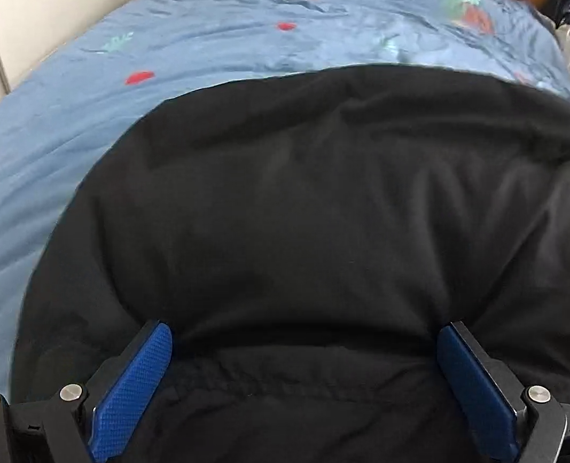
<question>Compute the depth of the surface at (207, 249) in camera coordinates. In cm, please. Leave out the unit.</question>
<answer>11.9</answer>
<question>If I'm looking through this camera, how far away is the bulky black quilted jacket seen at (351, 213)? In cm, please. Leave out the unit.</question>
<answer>11.5</answer>
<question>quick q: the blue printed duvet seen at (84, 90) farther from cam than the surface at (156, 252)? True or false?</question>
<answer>true</answer>
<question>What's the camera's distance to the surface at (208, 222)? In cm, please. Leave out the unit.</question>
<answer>12.3</answer>
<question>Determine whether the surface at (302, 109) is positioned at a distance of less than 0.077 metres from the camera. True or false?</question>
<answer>false</answer>
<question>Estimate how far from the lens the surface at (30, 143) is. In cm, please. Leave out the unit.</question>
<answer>31.2</answer>
